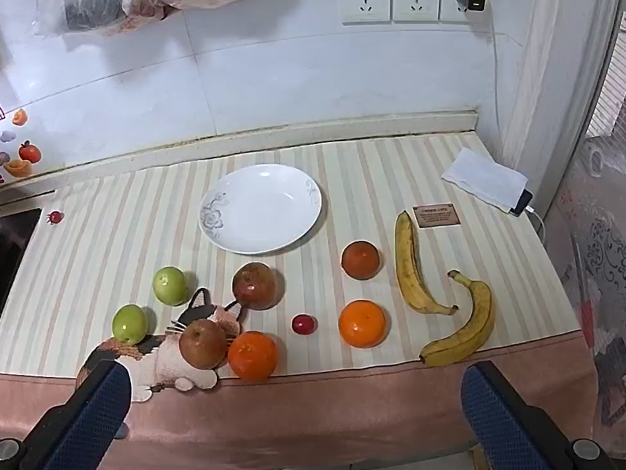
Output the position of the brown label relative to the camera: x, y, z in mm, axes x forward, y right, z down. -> (651, 228, -58)
